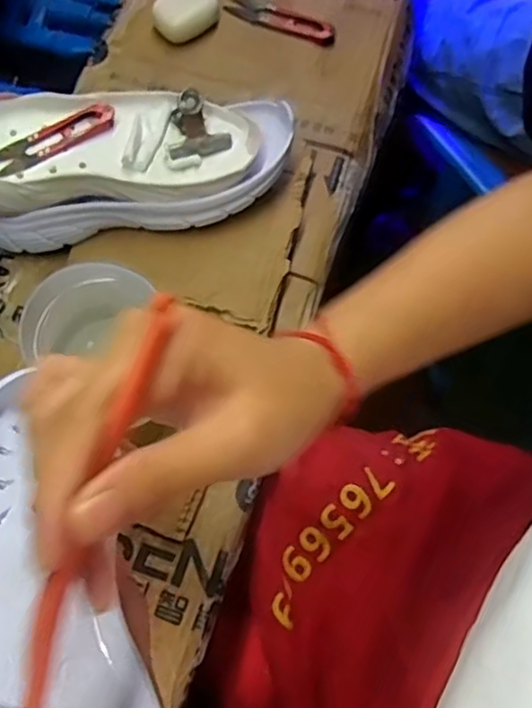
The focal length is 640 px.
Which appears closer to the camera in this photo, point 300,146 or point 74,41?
point 300,146

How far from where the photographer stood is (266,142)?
1.677 ft

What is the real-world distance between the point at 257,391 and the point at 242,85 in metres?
0.456

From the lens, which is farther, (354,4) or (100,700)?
(354,4)

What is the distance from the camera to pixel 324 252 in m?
0.533

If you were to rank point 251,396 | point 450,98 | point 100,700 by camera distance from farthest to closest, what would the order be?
1. point 450,98
2. point 100,700
3. point 251,396

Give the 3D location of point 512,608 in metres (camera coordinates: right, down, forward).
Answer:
(0.105, 0.109, 0.280)

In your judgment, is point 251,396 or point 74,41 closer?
point 251,396

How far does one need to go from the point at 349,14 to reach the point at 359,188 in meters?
0.176

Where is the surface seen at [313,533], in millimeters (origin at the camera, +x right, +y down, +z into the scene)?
(36, 143, 506)

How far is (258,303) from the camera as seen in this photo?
49.5 centimetres

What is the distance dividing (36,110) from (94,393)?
0.361m

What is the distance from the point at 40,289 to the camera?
40.0 centimetres

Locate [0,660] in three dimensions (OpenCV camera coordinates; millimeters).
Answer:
(-101, 117, 229)

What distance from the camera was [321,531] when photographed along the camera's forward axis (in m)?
0.507

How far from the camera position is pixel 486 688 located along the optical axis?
0.871ft

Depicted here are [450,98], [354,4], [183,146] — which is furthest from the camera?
[450,98]

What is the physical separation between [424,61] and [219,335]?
0.730 metres

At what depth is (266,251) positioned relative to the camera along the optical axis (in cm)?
50.9

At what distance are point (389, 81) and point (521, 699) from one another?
0.533m

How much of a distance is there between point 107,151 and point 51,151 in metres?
0.040

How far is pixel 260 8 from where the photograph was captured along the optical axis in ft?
2.016

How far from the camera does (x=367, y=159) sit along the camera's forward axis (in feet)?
1.934
